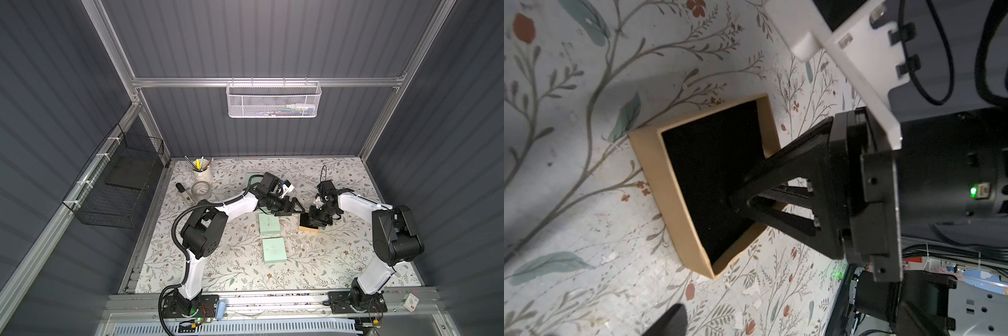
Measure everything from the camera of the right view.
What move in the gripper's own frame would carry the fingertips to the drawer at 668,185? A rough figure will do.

Left 63 mm, up 27 mm, forward 49 mm.

